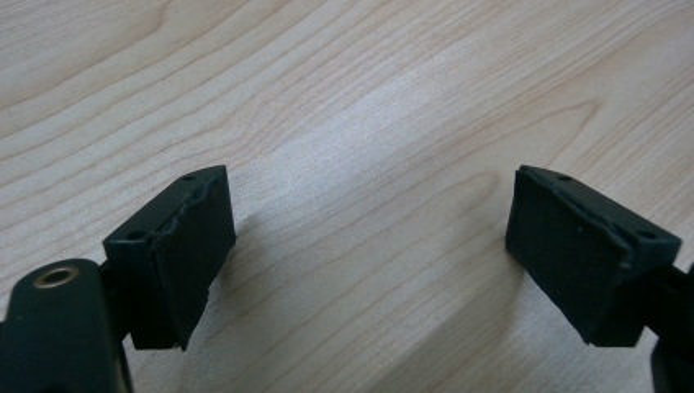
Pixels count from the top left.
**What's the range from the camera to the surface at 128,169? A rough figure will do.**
11 cm

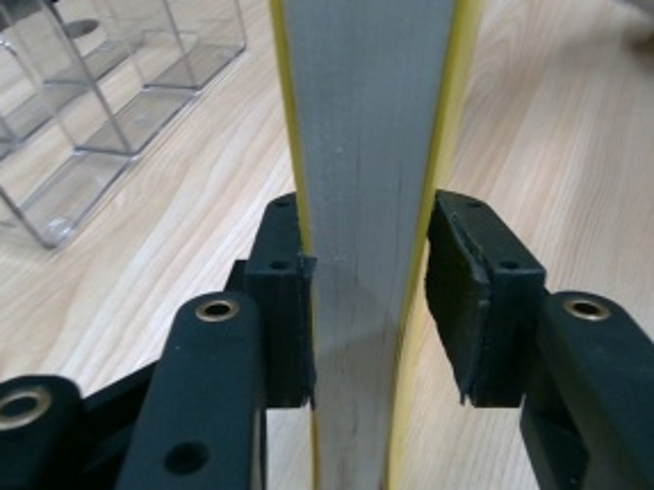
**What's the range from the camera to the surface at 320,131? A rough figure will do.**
7 cm

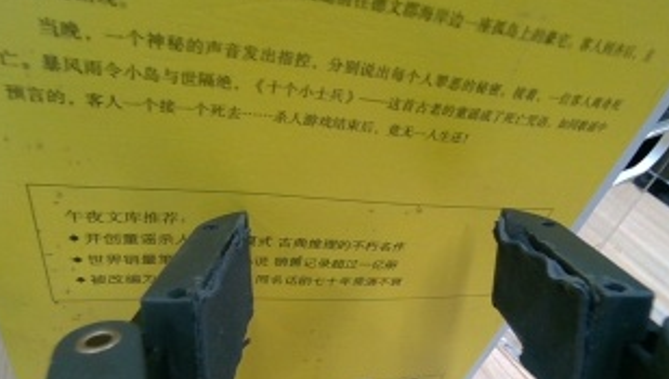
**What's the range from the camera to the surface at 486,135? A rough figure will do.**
11 cm

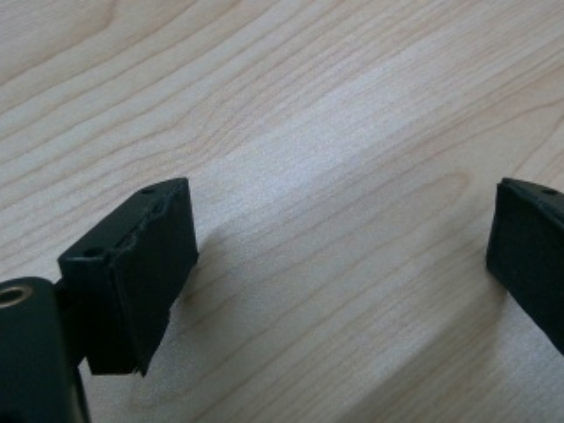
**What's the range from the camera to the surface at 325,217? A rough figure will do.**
11 cm

